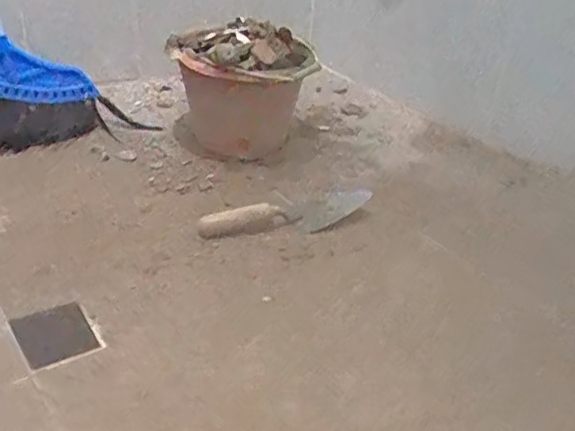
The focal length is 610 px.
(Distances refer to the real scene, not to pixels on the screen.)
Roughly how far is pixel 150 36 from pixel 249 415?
117.3cm

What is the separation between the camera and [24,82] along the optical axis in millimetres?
1201

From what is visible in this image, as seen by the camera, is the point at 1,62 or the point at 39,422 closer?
the point at 39,422

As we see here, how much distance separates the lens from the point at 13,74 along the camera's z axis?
1192 millimetres

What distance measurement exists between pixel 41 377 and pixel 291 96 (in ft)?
2.52

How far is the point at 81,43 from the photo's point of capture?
150.9 centimetres

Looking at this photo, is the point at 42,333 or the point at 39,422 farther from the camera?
the point at 42,333

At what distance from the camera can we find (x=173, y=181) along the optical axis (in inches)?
42.81

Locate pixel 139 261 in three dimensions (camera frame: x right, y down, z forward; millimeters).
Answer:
(-214, 67, 880)

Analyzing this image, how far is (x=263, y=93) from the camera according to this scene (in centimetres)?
116.4

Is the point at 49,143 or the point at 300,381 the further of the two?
the point at 49,143

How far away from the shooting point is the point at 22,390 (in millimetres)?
549

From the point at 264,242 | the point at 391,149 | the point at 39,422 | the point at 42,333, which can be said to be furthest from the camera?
the point at 391,149

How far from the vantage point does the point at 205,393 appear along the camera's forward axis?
1.839 feet

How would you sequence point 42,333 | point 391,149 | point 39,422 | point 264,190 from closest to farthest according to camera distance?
point 39,422 < point 42,333 < point 264,190 < point 391,149

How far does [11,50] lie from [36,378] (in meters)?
0.86

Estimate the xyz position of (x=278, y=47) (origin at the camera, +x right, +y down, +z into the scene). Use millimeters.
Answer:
(-17, -313, 1127)

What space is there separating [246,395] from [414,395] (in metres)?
0.16

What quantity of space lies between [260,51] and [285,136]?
0.639 feet

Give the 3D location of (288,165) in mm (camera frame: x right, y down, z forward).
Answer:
(2, -98, 1187)

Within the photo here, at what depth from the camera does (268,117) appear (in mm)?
1186

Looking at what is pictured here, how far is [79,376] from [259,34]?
75.9cm

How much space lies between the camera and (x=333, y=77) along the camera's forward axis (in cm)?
150.5
